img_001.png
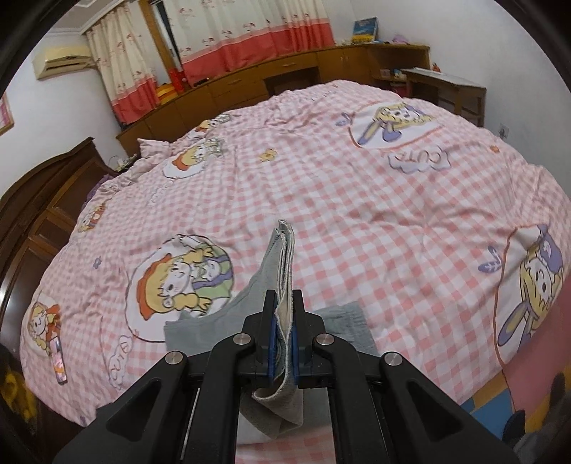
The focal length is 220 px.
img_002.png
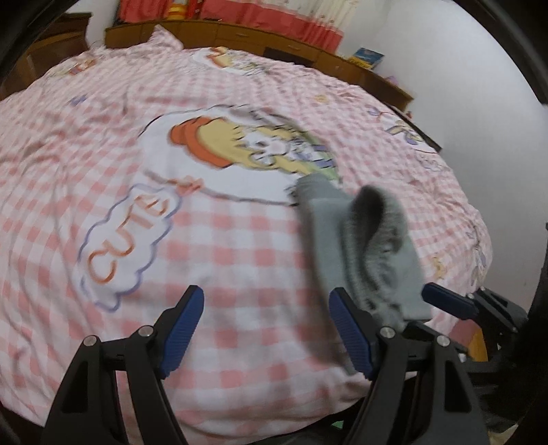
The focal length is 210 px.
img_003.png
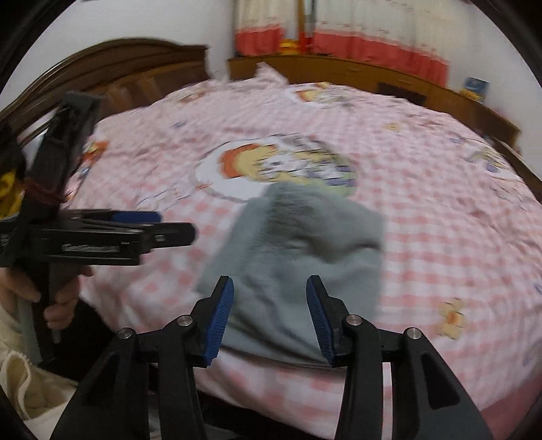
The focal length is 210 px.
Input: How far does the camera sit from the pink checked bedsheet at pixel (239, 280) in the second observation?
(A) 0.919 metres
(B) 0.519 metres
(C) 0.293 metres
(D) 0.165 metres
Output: D
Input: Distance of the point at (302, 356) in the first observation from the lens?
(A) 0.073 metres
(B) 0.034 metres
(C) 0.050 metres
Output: A
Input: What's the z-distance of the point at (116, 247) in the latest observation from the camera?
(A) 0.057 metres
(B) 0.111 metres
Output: B
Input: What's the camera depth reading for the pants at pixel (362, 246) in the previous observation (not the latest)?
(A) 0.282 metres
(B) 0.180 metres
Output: B
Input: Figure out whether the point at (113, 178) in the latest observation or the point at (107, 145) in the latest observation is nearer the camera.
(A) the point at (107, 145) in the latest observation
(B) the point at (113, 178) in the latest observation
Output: B
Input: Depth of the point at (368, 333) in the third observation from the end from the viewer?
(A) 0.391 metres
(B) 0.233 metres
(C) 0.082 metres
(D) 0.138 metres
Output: B
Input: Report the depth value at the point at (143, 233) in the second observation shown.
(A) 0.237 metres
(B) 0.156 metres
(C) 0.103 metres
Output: B
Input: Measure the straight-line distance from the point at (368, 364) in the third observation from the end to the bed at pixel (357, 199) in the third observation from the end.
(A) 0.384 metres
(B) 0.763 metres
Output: A
